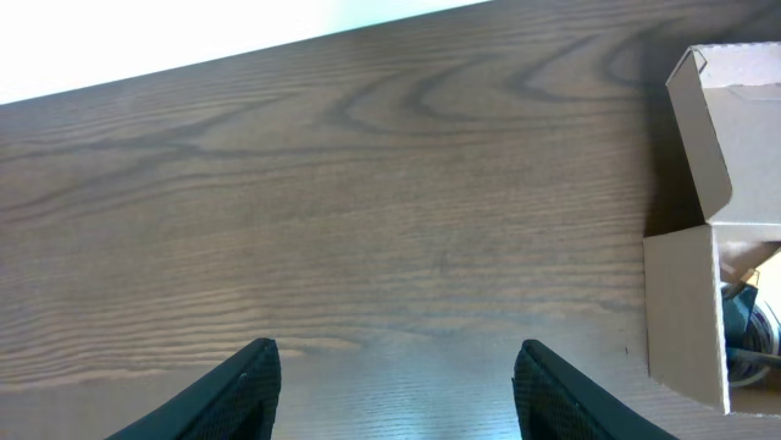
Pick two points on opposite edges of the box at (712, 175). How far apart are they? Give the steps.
Physical size ≈ 27.2 cm
Edge pixels: (712, 45), (712, 406)
Size in the image = 406 − 45 = 361 px
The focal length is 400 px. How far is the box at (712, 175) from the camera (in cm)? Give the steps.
Distance from the camera = focal length × physical size / size in the image = 400 × 27.2 / 361 = 30.1 cm
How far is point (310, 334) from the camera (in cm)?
41.5
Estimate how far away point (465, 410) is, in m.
0.387
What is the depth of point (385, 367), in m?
0.402
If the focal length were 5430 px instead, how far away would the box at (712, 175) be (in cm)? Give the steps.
Distance from the camera = focal length × physical size / size in the image = 5430 × 27.2 / 361 = 409.1 cm
